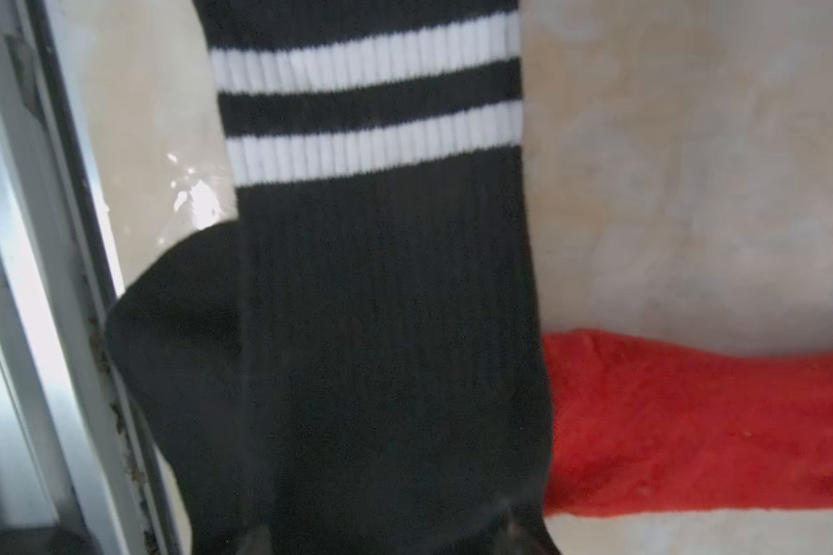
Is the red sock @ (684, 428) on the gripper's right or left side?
right
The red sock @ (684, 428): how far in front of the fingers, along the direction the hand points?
24 millimeters
